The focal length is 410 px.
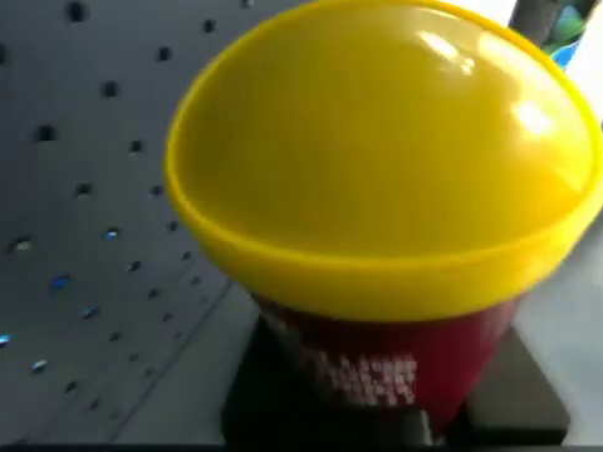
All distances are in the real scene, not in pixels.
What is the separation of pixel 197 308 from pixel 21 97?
0.152 meters

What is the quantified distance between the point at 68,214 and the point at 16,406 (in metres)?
0.081

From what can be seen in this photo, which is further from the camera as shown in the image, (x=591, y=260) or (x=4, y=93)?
(x=591, y=260)

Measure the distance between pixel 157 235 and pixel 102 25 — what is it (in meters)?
0.090

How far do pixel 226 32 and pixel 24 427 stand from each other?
18.6 centimetres

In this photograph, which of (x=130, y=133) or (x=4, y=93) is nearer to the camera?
(x=4, y=93)

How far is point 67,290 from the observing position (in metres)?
0.169

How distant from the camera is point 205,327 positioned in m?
0.260

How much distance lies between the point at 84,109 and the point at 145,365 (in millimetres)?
140

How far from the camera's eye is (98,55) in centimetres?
14.5

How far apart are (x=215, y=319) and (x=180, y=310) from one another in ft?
0.100

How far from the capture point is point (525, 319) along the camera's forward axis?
9.81 inches

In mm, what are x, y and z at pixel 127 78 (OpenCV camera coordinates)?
(-63, -53, 156)

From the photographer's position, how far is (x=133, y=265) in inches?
7.64

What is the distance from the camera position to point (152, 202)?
188 mm

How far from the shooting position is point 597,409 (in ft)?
0.694

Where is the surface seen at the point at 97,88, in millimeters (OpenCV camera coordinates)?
(-70, -47, 149)

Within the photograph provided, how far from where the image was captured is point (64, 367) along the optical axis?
185 mm

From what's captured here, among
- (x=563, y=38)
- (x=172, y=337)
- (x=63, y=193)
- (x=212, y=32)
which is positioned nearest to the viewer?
(x=63, y=193)

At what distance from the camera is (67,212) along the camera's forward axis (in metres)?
0.156

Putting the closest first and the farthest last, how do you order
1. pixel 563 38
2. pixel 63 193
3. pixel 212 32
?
pixel 63 193 < pixel 212 32 < pixel 563 38

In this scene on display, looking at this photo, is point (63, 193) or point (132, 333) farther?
point (132, 333)

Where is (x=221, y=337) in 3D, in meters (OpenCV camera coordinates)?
(-0.048, 0.068, 0.255)
